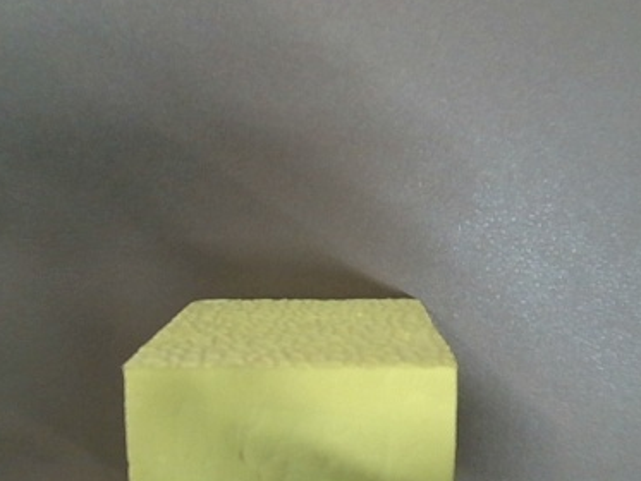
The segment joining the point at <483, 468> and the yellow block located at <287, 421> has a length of three inches.
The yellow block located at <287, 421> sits four inches from the camera.
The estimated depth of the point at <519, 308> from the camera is seven inches.
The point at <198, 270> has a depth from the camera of seven inches.
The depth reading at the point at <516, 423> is seven inches.
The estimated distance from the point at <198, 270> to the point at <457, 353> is three inches.
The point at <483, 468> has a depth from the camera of seven inches.
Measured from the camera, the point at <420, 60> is six inches away.
